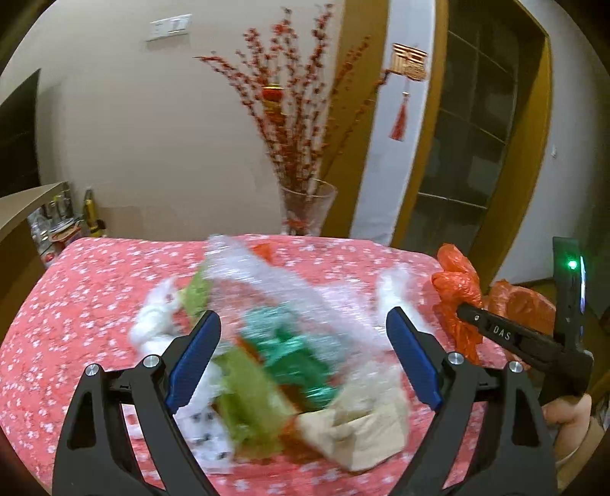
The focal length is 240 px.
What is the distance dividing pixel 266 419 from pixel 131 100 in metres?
0.978

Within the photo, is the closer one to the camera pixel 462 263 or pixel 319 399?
pixel 319 399

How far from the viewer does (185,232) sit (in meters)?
0.886

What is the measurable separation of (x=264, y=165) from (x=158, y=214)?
47.9 centimetres

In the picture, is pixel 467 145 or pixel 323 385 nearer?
pixel 323 385

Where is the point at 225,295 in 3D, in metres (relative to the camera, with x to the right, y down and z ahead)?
(-0.059, 0.035, 0.166)

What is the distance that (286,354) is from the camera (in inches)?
5.45

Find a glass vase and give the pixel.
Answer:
(307, 208)

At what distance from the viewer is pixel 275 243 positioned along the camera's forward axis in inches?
13.15

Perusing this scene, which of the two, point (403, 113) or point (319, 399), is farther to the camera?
point (403, 113)

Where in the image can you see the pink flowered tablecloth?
(76, 290)

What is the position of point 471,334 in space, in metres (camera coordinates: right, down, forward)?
(0.185, 0.096, 0.199)

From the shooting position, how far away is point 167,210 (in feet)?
2.699

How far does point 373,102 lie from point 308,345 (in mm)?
786

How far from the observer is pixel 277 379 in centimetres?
13.5

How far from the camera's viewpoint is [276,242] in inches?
13.22

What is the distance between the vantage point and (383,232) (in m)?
0.961

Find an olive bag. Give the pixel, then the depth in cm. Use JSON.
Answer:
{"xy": [252, 397], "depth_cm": 11.7}

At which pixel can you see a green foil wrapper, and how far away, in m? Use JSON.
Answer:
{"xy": [294, 351], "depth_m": 0.142}

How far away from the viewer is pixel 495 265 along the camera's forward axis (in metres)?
1.218

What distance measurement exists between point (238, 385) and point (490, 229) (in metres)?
1.775
